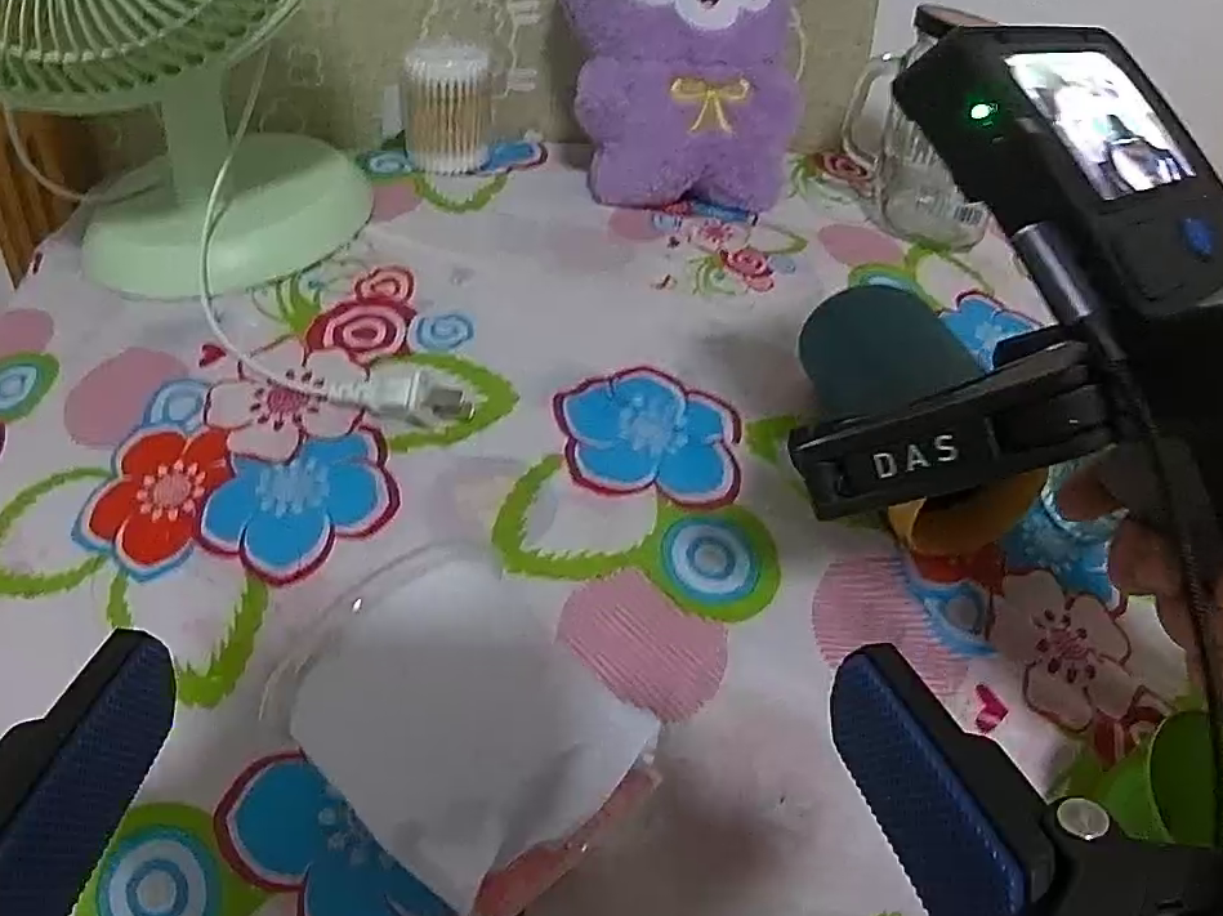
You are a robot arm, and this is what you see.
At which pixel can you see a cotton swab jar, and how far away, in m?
(446, 106), 0.448 m

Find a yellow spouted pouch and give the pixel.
no yellow spouted pouch visible

